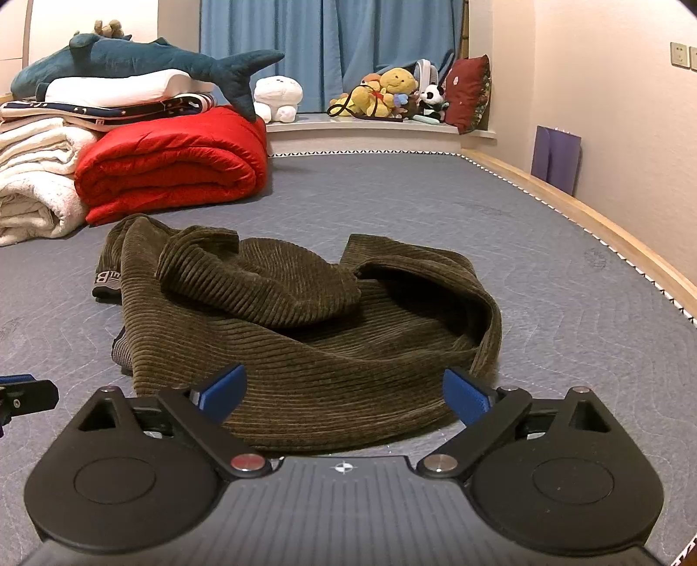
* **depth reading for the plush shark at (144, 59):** 26.6 in
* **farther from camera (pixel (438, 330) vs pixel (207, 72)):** pixel (207, 72)
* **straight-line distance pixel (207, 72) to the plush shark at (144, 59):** 9.7 in
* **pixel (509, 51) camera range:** 40.4 in
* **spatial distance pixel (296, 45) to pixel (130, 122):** 49.7 in
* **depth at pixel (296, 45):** 57.9 in
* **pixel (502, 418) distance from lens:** 2.8 in
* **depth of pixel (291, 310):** 13.7 in
